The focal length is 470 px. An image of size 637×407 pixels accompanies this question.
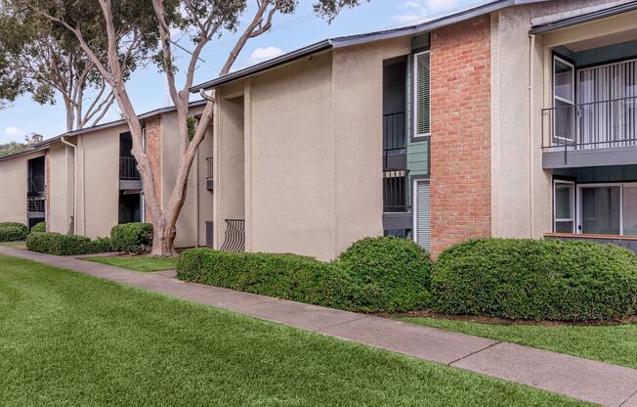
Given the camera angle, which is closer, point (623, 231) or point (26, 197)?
point (623, 231)

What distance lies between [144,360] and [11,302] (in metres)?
4.78

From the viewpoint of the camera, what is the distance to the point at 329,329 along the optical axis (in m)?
6.52

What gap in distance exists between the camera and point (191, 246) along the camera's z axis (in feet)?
61.7

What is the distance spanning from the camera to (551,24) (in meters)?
9.02

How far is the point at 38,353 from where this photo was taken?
551cm

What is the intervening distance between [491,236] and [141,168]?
12229mm

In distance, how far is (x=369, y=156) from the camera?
32.1 ft

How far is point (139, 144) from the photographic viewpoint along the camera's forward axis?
16.5 metres

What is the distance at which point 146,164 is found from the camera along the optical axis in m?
16.3

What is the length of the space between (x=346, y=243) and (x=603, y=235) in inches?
205

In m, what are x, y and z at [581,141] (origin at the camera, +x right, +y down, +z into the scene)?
(5.86, -1.38, 10.54)

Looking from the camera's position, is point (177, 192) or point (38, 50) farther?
point (38, 50)

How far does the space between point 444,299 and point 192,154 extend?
11.0 meters

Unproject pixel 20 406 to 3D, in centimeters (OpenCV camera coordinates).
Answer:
(-260, 176, 412)

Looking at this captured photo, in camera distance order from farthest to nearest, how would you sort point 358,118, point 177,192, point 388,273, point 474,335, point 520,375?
point 177,192 → point 358,118 → point 388,273 → point 474,335 → point 520,375

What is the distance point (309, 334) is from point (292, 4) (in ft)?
47.0

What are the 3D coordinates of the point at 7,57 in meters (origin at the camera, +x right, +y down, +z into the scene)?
(-16.46, -7.72, 25.03)

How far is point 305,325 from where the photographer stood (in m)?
6.71

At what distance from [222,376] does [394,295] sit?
3582 millimetres

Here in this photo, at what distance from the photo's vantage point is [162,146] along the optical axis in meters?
18.5

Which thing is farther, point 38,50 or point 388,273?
point 38,50

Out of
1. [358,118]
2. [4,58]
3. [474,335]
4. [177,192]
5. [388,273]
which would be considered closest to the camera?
[474,335]
